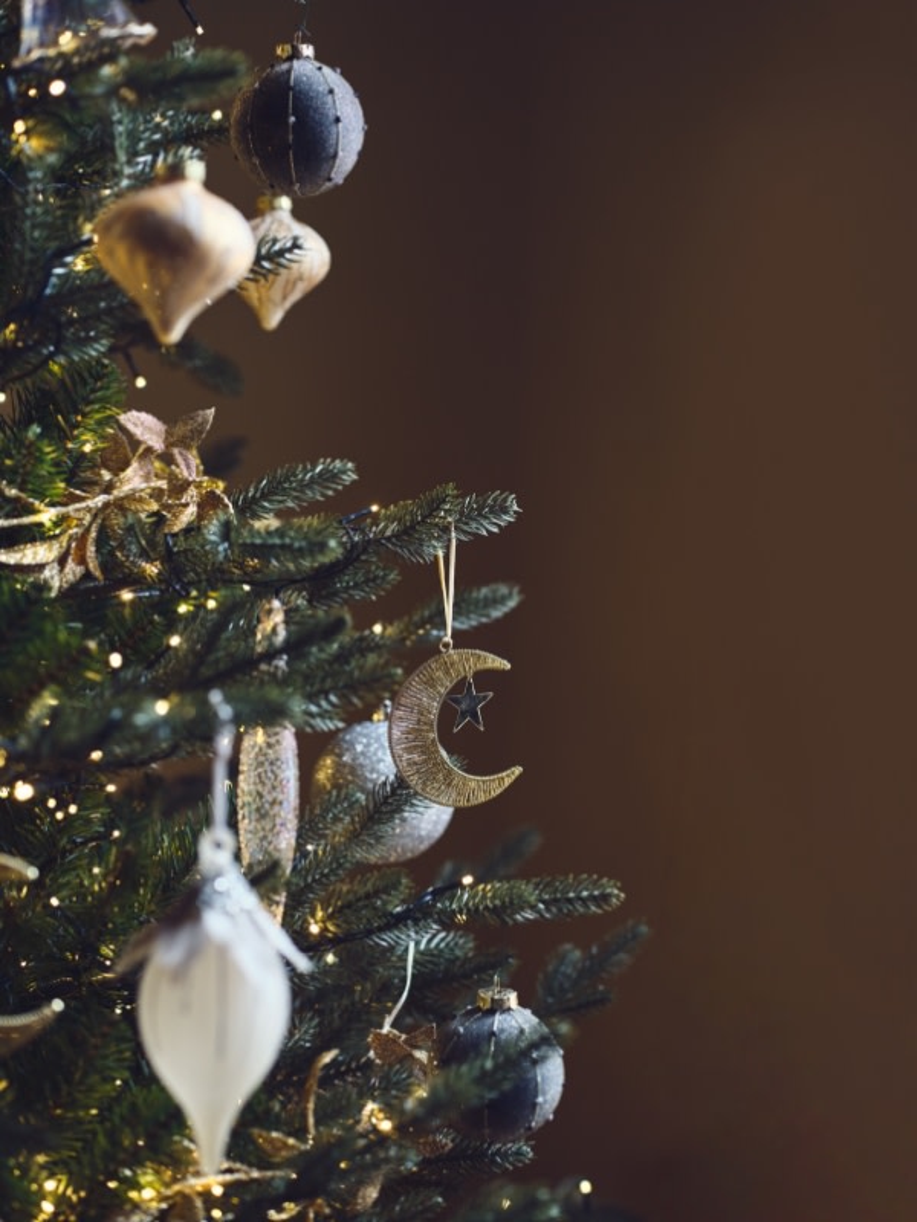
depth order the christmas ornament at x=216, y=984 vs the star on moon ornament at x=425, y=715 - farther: The star on moon ornament.
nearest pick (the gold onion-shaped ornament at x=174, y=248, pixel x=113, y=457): The gold onion-shaped ornament at x=174, y=248.
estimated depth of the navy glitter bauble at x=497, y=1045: 117.5 cm.
